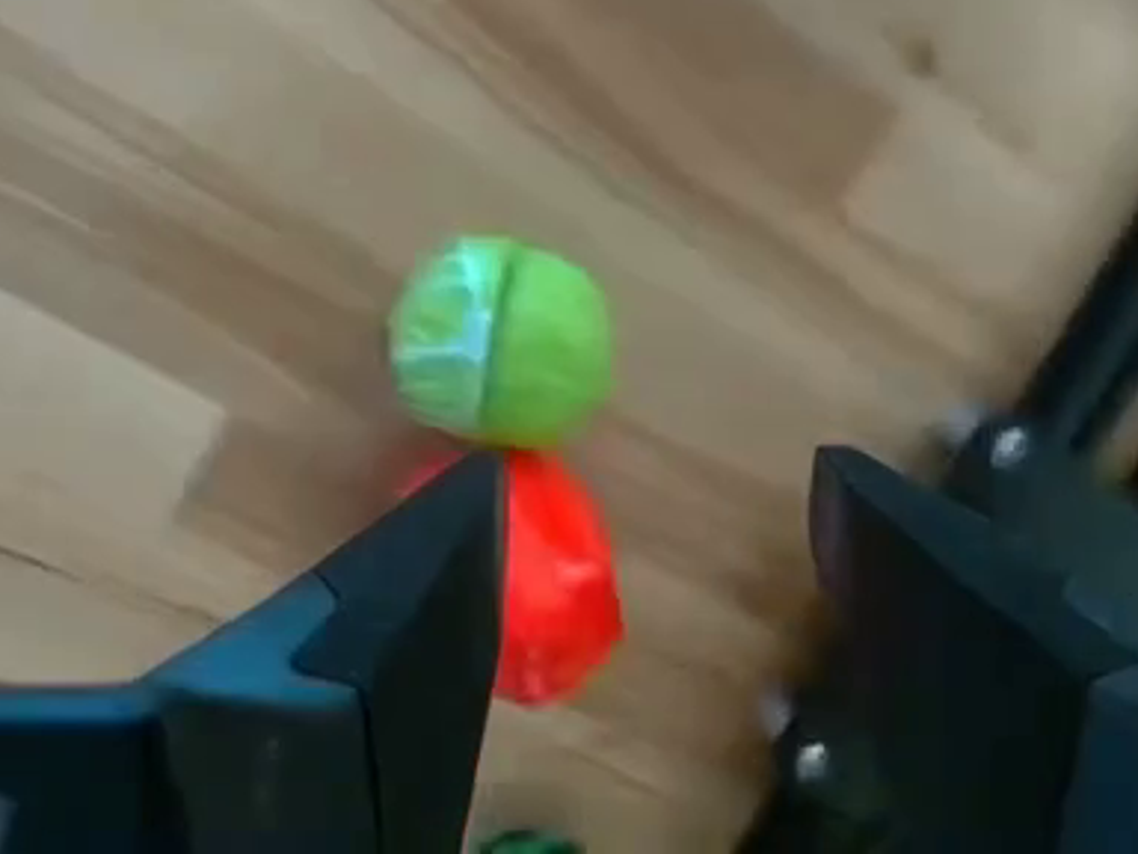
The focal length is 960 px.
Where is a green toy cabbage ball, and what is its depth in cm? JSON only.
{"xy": [499, 318], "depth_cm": 21.7}
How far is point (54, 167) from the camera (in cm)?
22.3
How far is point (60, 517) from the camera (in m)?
0.238
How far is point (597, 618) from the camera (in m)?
0.216
